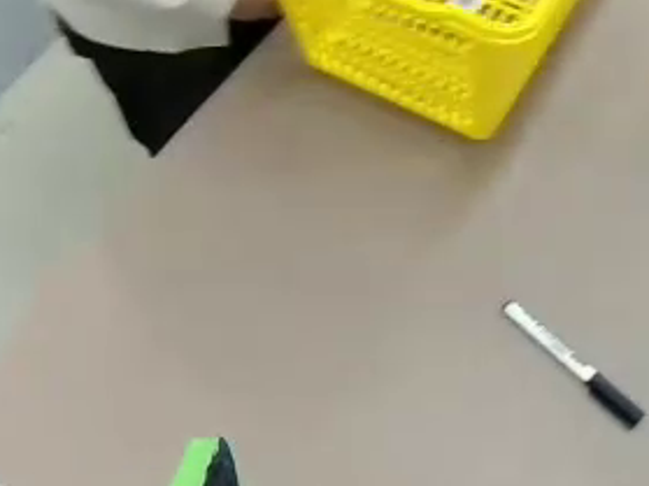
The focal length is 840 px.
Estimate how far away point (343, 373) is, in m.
0.628
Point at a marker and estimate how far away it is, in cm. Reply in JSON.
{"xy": [601, 387], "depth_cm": 61.7}
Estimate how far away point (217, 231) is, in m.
0.687
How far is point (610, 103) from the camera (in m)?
0.768
